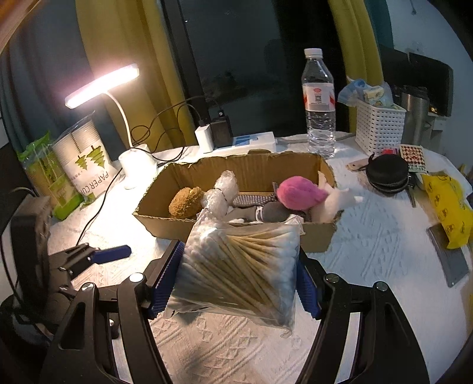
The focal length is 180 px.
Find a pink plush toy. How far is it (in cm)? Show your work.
Position in the image: (296, 192)
Edge pixels: (291, 209), (310, 180)
Apparent size = √((310 − 291)² + (209 − 180)²) = 35 px
Physical size ≈ 3.6 cm
Depth = focal length × physical size ÷ apparent size = 180 × 3.6 ÷ 35 = 18.5 cm
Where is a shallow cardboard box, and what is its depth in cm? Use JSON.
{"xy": [255, 169], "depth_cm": 28.1}
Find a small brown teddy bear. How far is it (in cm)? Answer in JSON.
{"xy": [184, 206], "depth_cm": 25.2}
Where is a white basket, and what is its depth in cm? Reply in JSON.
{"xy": [380, 127], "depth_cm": 26.2}
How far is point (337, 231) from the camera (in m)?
0.21
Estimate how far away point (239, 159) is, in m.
0.28
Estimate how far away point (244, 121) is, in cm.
86.1
